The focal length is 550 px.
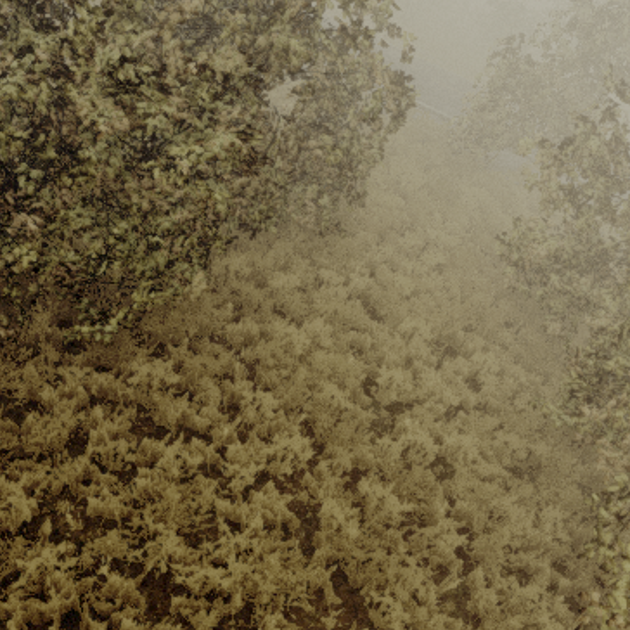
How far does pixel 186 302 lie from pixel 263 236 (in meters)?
2.61

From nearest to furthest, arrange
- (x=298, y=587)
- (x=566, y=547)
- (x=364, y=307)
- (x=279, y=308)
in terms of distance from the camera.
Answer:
(x=298, y=587)
(x=566, y=547)
(x=279, y=308)
(x=364, y=307)

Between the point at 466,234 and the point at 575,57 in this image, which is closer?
the point at 466,234

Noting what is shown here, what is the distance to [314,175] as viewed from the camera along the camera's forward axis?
10.4m

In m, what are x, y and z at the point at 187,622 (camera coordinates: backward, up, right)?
(-5.11, -2.92, -1.20)

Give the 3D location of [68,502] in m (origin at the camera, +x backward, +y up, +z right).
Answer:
(-5.61, -1.92, -2.49)

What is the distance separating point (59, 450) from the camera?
6106 millimetres

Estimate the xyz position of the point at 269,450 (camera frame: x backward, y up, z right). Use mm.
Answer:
(-6319, -1583, -519)

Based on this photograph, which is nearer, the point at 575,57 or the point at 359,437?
the point at 359,437

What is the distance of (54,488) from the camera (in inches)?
222

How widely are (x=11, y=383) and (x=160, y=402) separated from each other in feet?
5.20

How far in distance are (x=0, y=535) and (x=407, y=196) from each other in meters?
11.3

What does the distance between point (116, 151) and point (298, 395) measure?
359 cm

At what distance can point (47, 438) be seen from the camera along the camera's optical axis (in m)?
5.55

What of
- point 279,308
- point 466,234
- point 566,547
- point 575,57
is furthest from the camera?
point 575,57

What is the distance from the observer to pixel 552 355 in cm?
955

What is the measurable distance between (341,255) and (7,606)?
23.6 feet

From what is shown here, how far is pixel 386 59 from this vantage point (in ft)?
77.3

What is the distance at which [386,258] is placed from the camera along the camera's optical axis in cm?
1133

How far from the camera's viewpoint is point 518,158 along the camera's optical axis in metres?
19.6

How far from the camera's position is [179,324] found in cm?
761

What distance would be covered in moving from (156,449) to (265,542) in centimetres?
167
